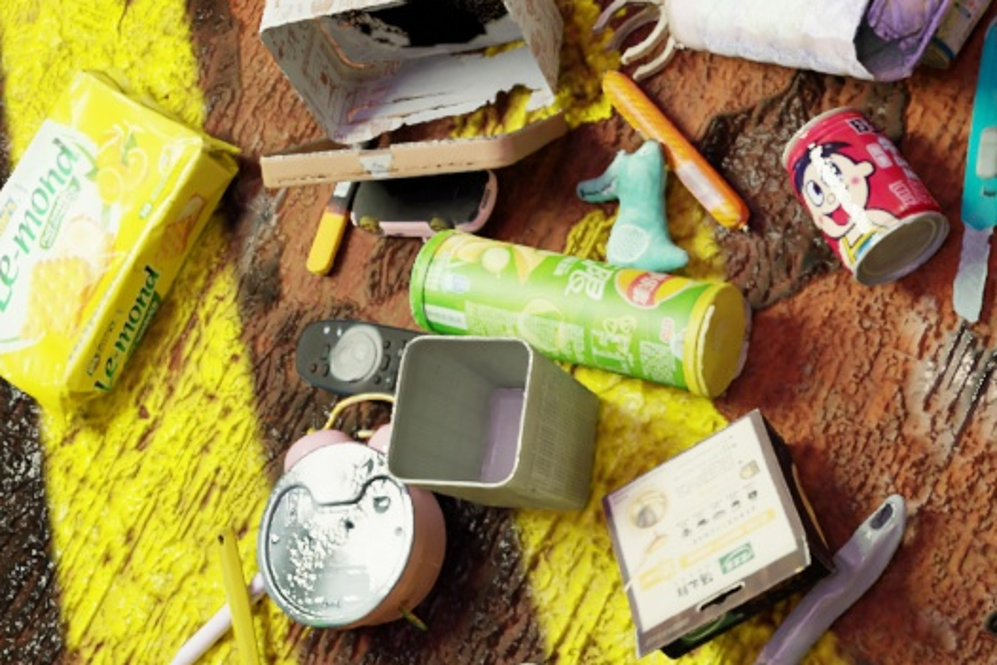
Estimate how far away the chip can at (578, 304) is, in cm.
110.2
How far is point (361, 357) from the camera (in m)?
1.162
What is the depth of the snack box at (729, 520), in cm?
100.3
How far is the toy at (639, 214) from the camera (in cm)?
113.1
